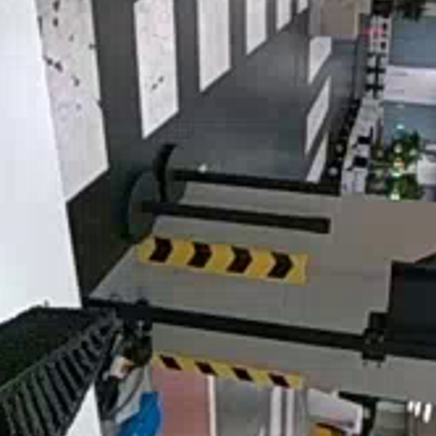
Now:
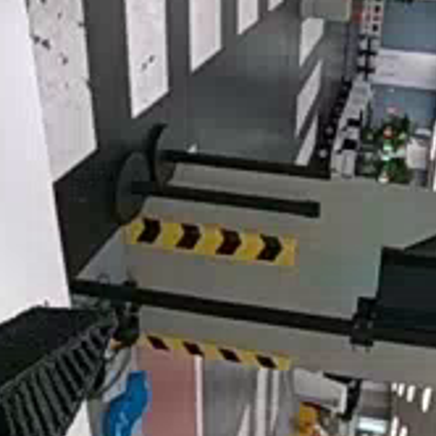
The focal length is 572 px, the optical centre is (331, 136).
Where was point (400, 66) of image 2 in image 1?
[409, 83]
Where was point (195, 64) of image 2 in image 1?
[204, 84]
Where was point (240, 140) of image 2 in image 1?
[250, 158]
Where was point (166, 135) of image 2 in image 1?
[176, 155]
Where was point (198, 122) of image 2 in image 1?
[208, 142]
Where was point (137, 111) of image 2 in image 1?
[148, 131]
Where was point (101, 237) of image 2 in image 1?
[113, 257]
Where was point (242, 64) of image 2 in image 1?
[253, 84]
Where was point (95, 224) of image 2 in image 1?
[107, 244]
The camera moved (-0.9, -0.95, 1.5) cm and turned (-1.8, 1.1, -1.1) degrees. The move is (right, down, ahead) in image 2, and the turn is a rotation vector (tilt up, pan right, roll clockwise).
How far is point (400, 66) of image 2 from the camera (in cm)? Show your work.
In image 1: (409, 83)
Lens distortion: small
Corrected for the turn = (409, 83) rotated by (1.8, -1.1, 1.1) degrees = (399, 66)
Shift in x = 399 - 400 = -1 px, too small to triangulate
Depth ~ 1460.6 cm
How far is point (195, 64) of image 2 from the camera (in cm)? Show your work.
In image 1: (204, 84)
Lens distortion: small
Corrected for the turn = (204, 84) rotated by (1.8, -1.1, 1.1) degrees = (193, 63)
Shift in x = 193 - 195 = -2 px, too small to triangulate
Depth ~ 330.3 cm
